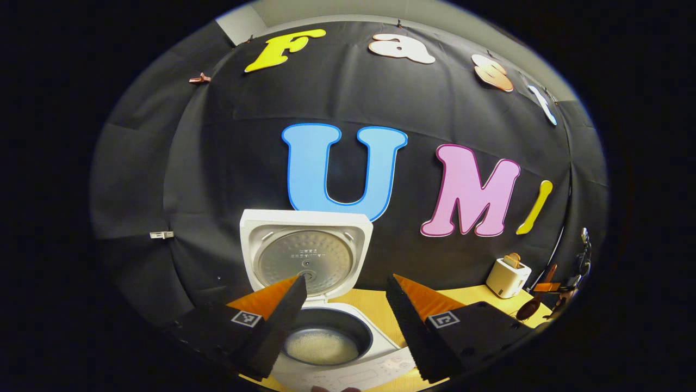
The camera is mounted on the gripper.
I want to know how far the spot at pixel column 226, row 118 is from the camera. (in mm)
428 millimeters
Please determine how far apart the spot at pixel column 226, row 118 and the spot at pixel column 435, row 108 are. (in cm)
66.4 centimeters
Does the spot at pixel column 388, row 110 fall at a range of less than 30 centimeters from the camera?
no
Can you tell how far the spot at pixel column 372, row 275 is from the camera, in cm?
54.9 centimeters
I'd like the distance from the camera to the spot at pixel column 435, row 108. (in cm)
38.2 centimeters
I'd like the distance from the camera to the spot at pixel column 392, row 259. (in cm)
51.6 centimeters
